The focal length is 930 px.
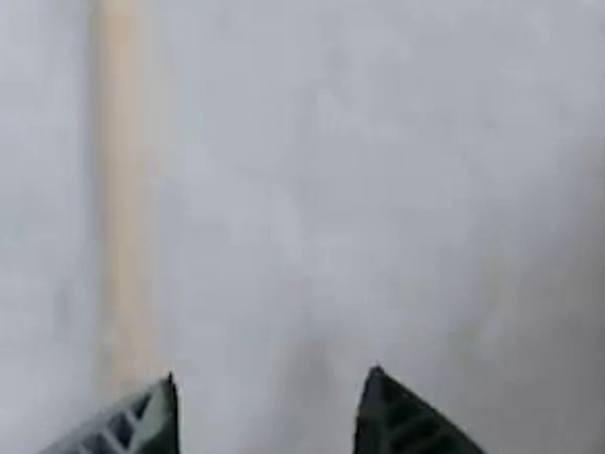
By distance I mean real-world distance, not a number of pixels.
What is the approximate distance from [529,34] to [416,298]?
0.040 meters

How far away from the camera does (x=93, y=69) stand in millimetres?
130

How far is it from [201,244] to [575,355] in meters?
0.057

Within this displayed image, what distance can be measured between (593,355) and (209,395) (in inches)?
2.25

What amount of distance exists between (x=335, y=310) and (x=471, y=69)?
3.9 cm

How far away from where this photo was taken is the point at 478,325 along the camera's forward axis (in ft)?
0.457

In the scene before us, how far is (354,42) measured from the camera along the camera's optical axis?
0.131 meters

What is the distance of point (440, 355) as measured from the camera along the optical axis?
140mm

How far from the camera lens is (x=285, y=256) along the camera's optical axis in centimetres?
13.7

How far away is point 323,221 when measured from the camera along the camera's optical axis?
0.136 meters

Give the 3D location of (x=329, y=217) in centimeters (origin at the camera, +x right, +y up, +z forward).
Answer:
(0.4, 0.1, 13.5)

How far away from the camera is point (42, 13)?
12.9cm

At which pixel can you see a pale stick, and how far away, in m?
[116, 98], 0.131 m

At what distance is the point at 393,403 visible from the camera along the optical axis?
0.118 m

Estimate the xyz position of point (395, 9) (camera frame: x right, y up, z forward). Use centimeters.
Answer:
(1.3, 3.0, 13.0)
